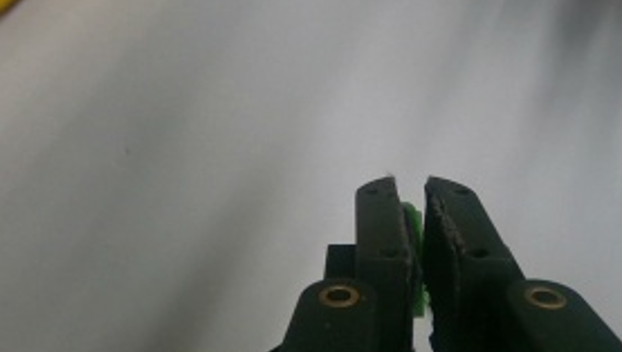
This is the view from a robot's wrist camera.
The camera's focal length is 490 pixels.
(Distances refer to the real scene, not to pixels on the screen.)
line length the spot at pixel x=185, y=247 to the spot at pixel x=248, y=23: 9.9 cm.
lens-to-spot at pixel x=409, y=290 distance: 7.8 cm.
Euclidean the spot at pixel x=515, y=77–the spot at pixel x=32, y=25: 20.2 cm.
